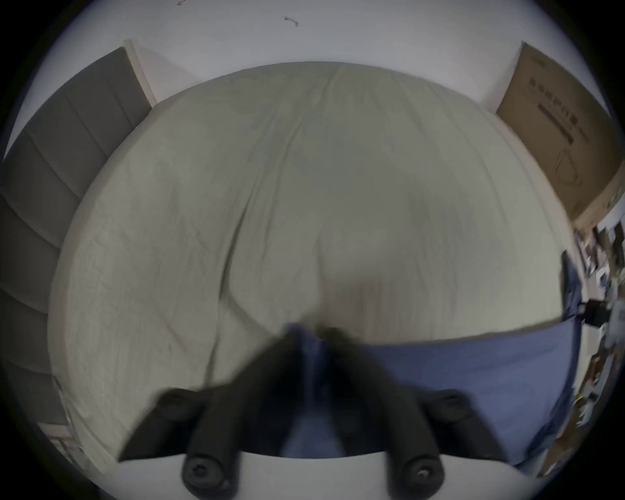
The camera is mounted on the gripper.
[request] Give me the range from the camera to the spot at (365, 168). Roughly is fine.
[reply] About 7 in.
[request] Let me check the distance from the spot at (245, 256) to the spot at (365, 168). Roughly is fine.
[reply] About 6 in.
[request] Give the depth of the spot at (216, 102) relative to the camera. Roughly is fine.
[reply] About 11 in.
